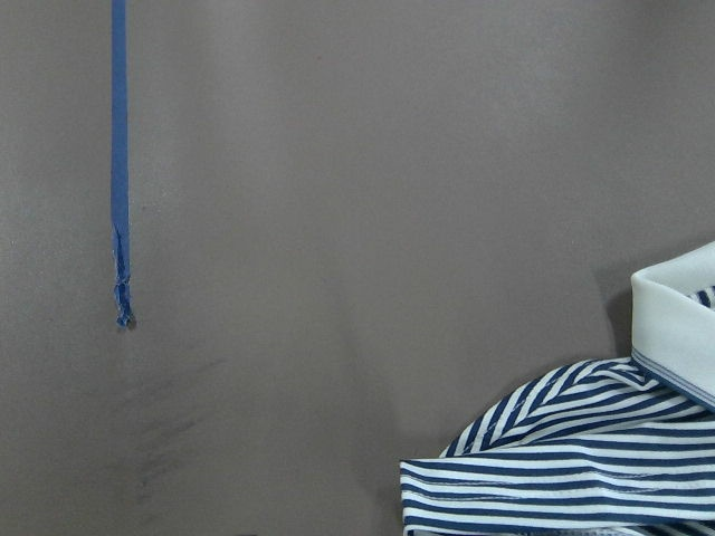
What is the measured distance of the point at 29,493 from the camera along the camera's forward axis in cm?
24.5

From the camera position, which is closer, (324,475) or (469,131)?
(324,475)

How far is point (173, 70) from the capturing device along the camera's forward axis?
31.2 cm

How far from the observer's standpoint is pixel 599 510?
202mm

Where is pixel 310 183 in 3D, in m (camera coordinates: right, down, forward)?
(-0.026, -0.047, 0.279)

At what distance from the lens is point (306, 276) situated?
0.862 feet

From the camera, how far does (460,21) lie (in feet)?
0.987

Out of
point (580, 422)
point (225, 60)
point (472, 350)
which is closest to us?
point (580, 422)

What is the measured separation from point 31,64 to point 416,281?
28.1 centimetres

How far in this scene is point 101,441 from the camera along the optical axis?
24.9 cm

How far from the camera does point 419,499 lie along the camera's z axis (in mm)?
207

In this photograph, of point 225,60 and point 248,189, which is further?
point 225,60

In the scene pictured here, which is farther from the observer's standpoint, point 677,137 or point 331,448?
point 677,137

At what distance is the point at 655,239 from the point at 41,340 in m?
0.312

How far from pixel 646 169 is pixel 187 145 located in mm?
245

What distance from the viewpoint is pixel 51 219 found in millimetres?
290

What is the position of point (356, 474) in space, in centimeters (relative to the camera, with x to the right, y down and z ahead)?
(-0.1, 9.0, 23.1)

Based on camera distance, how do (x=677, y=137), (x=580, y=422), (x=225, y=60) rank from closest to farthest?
(x=580, y=422)
(x=677, y=137)
(x=225, y=60)

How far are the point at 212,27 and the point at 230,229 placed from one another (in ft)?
0.448

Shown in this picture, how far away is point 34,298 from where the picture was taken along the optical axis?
0.906ft

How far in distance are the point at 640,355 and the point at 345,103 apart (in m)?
0.196

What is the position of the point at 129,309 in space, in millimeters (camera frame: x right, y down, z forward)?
(-118, 20, 268)

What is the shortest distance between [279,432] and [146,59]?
23.7 cm
